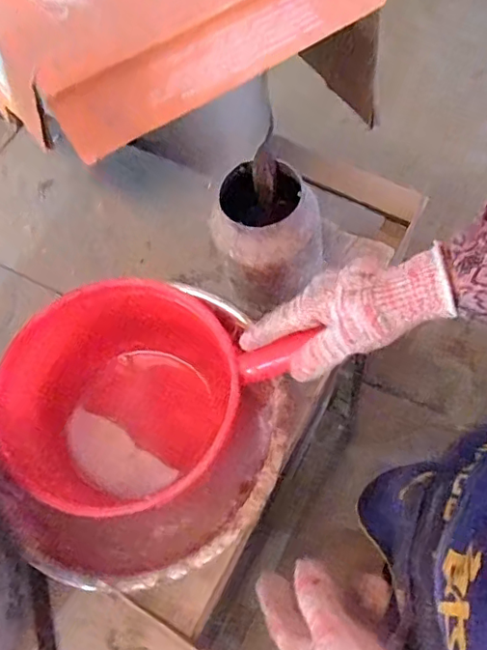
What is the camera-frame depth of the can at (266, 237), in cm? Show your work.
Edges: (277, 161), (277, 306)
Actual span across the line of sight ≈ 14.9 cm
Span in the image = 306 − 161 = 145 px
Focal length ≈ 560 px
Distance from the camera = focal length × actual span / span in the image = 560 × 14.9 / 145 = 57.5 cm
